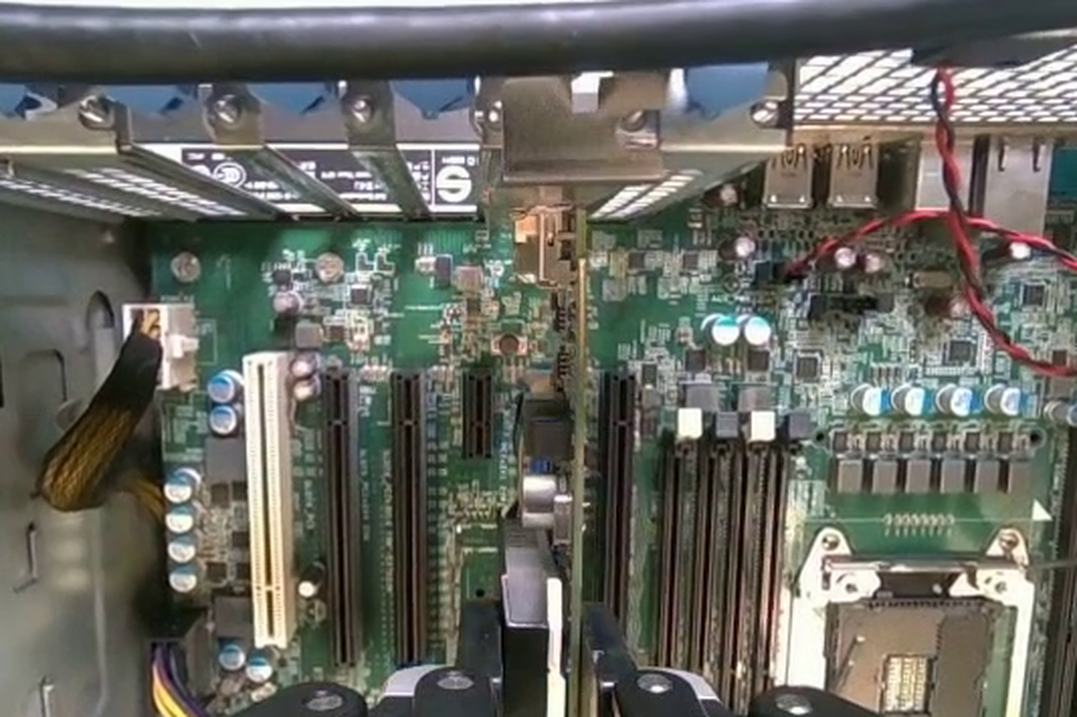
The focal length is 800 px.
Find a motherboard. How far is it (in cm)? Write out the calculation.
Pixel: (825, 473)
Endpoints: (161, 424), (1062, 485)
Span in pixels = sqrt((1062 - 161)^2 + (485 - 424)^2) = 903 px
Actual span ≈ 27.4 cm
Distance from the camera = focal length * actual span / span in pixels = 800 * 27.4 / 903 = 24.3 cm
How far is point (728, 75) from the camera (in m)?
0.107
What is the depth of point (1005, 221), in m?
0.200
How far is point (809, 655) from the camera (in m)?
0.246
